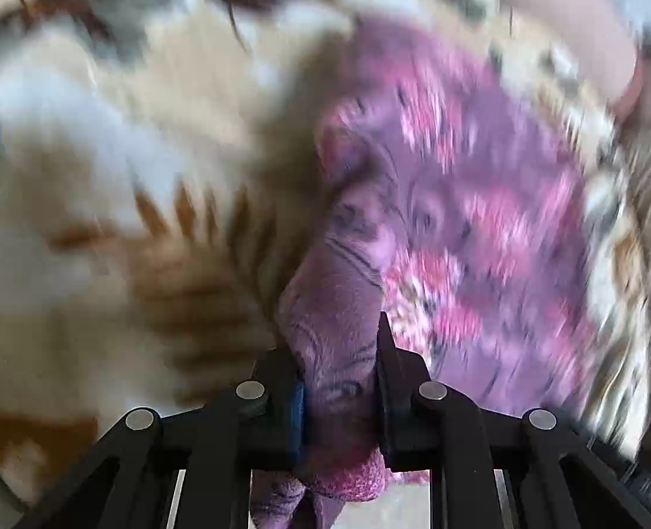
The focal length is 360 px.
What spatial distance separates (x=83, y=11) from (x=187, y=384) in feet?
0.71

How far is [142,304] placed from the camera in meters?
0.14

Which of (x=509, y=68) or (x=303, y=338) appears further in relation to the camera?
(x=509, y=68)

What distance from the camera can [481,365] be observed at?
0.17 metres

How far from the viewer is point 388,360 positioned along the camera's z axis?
0.09 m

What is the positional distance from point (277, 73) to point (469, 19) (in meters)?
0.33

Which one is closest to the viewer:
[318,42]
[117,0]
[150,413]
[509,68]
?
[150,413]

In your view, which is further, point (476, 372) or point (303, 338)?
point (476, 372)

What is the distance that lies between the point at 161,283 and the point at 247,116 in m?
0.10

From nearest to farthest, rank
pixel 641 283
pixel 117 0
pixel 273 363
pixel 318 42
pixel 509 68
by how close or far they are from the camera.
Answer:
pixel 273 363 < pixel 117 0 < pixel 318 42 < pixel 509 68 < pixel 641 283

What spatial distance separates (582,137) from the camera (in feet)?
1.51

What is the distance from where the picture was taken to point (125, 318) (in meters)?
0.13

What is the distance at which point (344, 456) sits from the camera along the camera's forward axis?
0.08 meters

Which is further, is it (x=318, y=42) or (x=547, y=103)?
(x=547, y=103)

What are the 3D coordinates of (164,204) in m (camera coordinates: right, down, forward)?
(-0.073, -0.026, 0.152)

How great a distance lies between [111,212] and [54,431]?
0.10 meters

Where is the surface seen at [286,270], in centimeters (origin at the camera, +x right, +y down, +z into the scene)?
(-1.9, 0.3, 17.4)

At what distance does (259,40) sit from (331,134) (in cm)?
13.3

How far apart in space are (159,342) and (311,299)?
0.08m

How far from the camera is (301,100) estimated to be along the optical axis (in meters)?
0.21

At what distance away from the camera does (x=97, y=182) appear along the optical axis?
13.2 centimetres

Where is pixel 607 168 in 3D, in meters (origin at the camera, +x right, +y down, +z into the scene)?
(0.484, -0.155, 0.467)

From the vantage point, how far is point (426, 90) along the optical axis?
0.496ft
